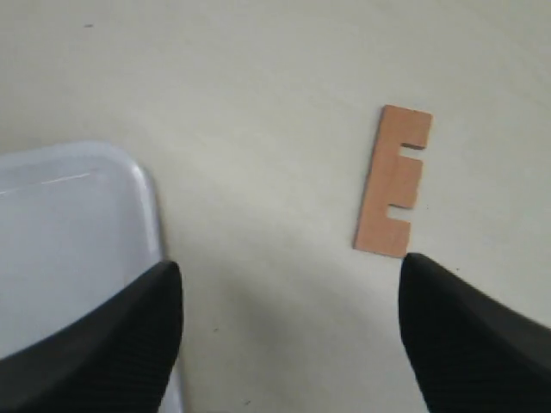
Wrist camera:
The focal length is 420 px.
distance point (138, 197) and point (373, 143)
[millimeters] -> About 123 mm.
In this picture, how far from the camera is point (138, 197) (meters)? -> About 0.204 m.
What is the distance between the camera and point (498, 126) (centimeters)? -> About 23.2 cm.
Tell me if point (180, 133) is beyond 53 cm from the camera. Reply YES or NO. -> NO.
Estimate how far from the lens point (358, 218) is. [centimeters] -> About 21.7 cm.
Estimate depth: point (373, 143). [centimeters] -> About 22.6 cm.
